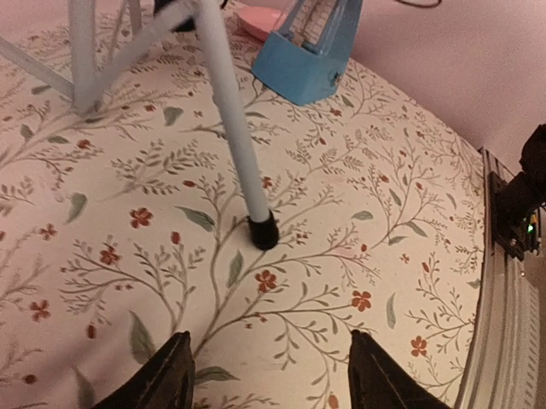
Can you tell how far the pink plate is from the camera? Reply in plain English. Maybe 51.7 cm.
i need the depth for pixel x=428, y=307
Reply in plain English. The camera is 21.2 cm from pixel x=428, y=307.
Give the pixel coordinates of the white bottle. I can't spot any white bottle.
